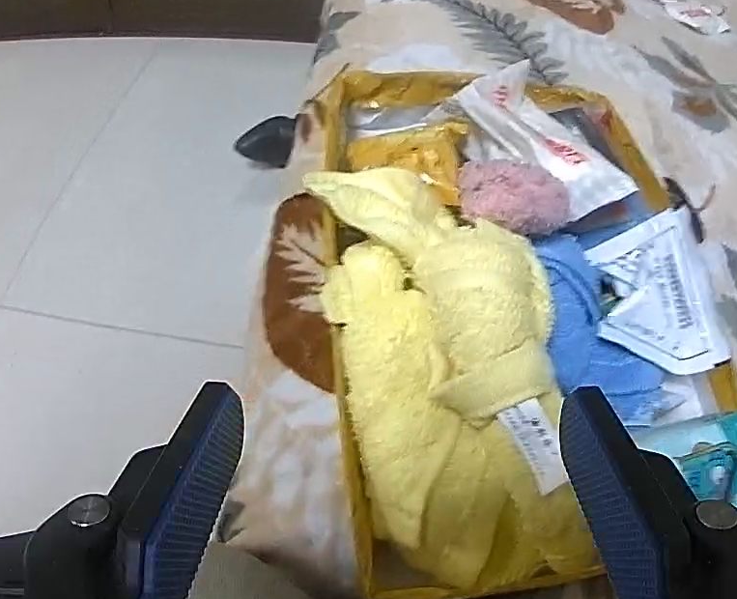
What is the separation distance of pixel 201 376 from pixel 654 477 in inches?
28.07

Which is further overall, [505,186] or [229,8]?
[229,8]

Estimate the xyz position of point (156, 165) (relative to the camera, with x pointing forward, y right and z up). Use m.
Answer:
(0.982, -0.374, 0.229)

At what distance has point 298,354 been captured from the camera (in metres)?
0.304

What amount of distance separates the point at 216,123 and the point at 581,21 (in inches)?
29.51

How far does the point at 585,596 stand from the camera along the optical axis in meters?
0.227

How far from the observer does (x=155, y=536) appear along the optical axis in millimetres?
75

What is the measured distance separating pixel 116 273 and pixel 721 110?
2.641 feet

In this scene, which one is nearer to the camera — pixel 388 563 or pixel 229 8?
pixel 388 563

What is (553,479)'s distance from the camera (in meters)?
0.188

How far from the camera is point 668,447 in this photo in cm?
20.7

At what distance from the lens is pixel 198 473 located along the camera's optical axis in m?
0.095

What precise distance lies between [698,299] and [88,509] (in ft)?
0.802

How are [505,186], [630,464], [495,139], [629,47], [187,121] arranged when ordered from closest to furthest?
[630,464], [505,186], [495,139], [629,47], [187,121]

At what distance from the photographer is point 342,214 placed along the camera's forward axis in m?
0.247

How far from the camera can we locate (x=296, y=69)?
1.164 metres

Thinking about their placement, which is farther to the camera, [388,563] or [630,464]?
[388,563]

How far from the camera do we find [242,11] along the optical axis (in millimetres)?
1201

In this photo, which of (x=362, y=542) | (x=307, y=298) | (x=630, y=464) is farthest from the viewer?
(x=307, y=298)

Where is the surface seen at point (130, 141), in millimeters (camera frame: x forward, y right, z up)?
(1021, -447, 287)

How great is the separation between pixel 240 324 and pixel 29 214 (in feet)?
1.505

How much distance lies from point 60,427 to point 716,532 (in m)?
0.773

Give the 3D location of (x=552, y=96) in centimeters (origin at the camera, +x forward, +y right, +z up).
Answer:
(36.6, 12.2, 13.4)
